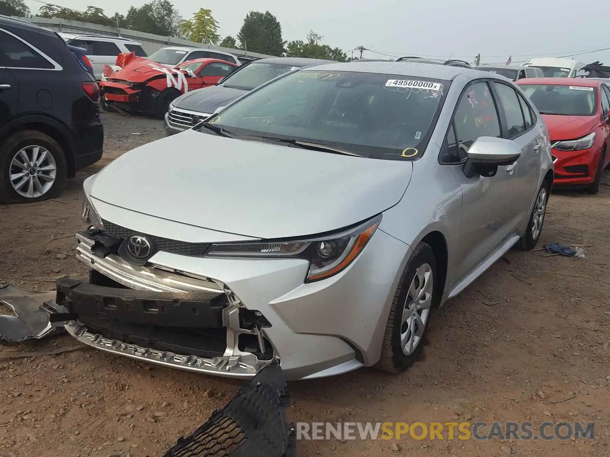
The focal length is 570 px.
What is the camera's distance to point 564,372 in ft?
10.9

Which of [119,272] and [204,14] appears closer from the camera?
[119,272]

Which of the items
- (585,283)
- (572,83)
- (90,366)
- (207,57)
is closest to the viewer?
(90,366)

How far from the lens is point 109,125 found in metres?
11.8

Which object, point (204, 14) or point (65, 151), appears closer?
point (65, 151)

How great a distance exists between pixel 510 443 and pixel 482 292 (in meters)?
1.88

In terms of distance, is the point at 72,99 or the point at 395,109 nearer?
the point at 395,109

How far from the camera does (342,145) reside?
3.34 m

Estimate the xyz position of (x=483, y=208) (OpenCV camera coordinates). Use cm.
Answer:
(115, -13, 369)

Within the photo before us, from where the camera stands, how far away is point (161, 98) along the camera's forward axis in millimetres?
12898

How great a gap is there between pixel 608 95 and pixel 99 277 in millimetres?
9419

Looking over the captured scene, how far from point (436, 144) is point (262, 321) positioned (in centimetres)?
155

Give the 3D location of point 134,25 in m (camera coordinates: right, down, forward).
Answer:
(-23.22, -27.69, 77.94)

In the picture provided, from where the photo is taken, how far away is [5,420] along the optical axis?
254 cm

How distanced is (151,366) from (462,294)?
243cm

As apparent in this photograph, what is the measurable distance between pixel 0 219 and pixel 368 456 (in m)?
4.14

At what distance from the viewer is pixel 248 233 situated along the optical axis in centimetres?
244

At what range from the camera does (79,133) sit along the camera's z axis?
6.00m

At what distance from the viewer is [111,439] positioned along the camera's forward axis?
249 centimetres

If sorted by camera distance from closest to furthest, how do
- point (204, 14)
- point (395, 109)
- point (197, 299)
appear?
point (197, 299), point (395, 109), point (204, 14)

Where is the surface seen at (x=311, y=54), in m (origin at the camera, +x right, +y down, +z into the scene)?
(0.82, -22.61, 74.25)

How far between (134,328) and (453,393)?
1.67m

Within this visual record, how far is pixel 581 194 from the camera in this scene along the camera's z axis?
834 cm
